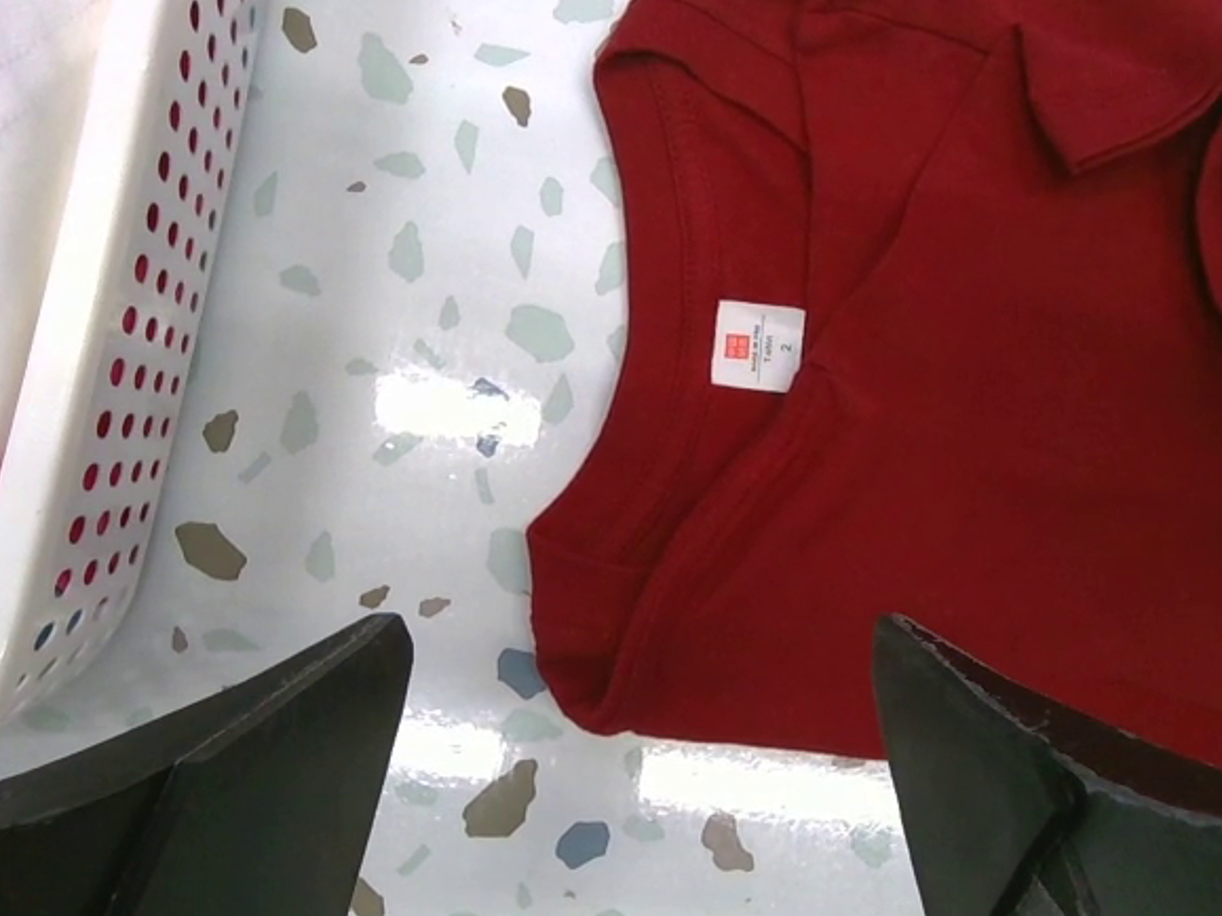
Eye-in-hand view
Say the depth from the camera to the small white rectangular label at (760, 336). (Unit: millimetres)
Approx. 239 millimetres

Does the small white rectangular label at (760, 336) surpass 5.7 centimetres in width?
No

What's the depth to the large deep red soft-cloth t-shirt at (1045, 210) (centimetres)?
Approx. 24.5 centimetres

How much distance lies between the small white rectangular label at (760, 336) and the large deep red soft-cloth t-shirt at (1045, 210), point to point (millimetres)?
Approx. 95 millimetres

